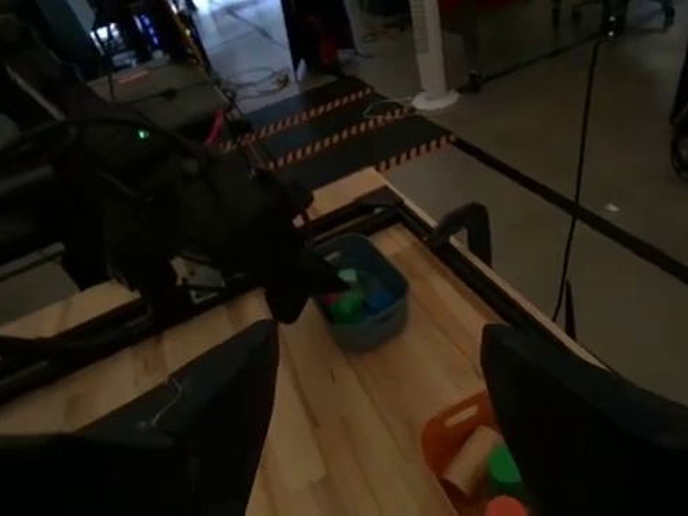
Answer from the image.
d(the surface at (69, 356), the surface at (622, 40))	12.1 ft
d(the surface at (498, 37), the surface at (559, 148))	4.6 ft
d(the surface at (39, 294), the surface at (631, 174))	9.4 ft
the surface at (559, 148) depth value	7.6 ft
further back: the surface at (622, 40) or the surface at (39, 294)	The surface at (622, 40)
